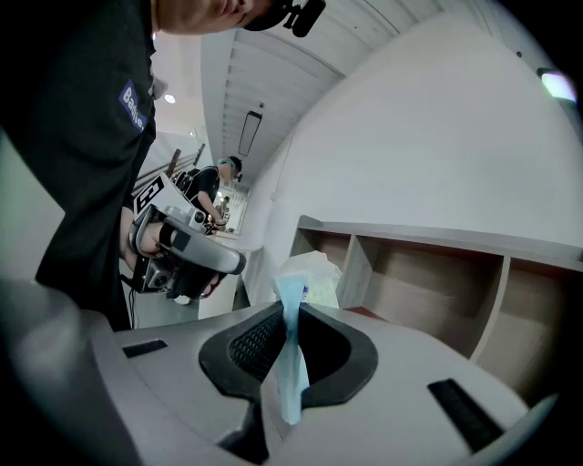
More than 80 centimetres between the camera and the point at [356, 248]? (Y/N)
N.
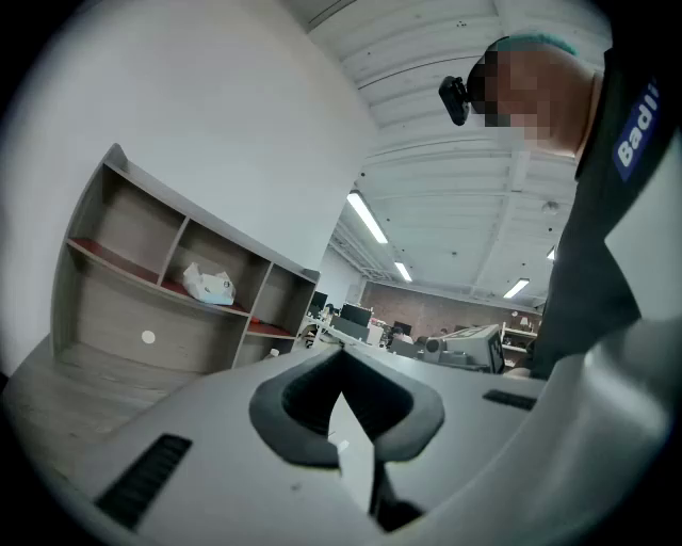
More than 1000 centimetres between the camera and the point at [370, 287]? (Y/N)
N.
